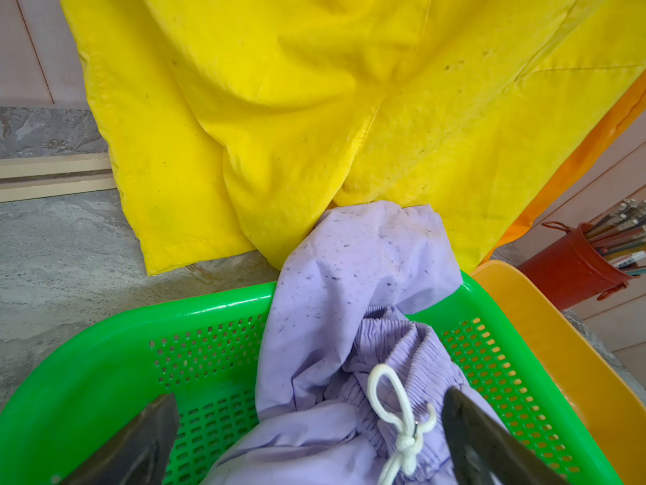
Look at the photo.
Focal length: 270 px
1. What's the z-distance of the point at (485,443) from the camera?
0.072 meters
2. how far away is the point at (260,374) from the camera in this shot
0.197 meters
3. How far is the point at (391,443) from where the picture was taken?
0.157 meters
